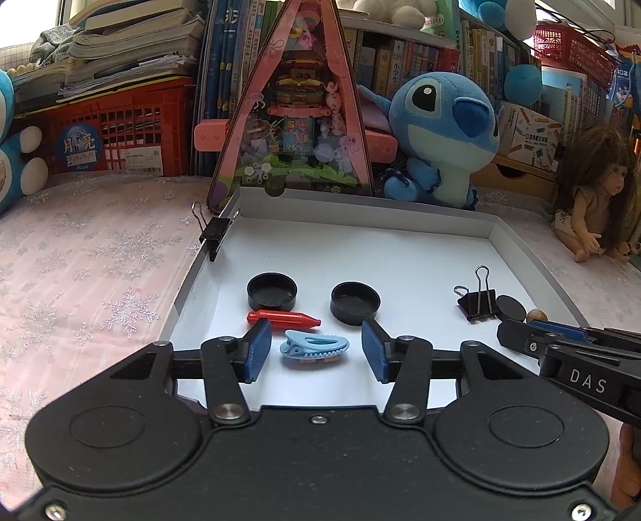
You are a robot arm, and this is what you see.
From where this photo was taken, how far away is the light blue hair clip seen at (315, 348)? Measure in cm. Around 16.0cm.
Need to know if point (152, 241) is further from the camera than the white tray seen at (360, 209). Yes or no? no
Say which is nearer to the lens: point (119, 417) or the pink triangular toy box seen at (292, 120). Point (119, 417), it seems.
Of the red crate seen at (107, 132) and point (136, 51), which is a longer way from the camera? the red crate seen at (107, 132)
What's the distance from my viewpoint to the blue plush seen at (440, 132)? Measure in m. Roughly 0.281m from the viewpoint.
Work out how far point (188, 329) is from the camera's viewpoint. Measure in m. It's roughly 0.156m from the lens.
